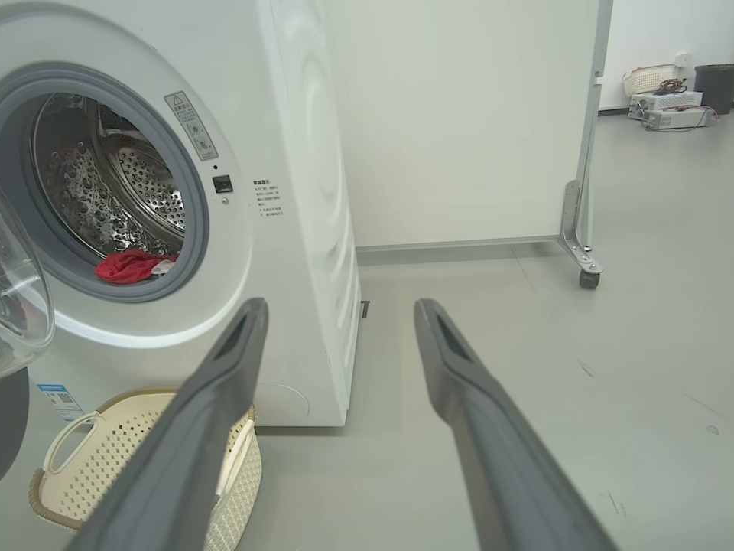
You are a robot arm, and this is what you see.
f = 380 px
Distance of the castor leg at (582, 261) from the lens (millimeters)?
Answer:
I'd say 1021 mm.
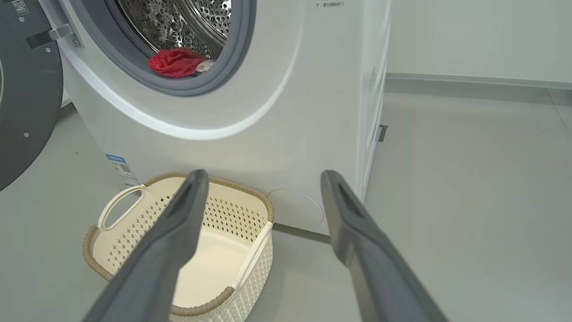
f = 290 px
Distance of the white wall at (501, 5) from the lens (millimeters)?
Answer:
I'd say 762 mm.
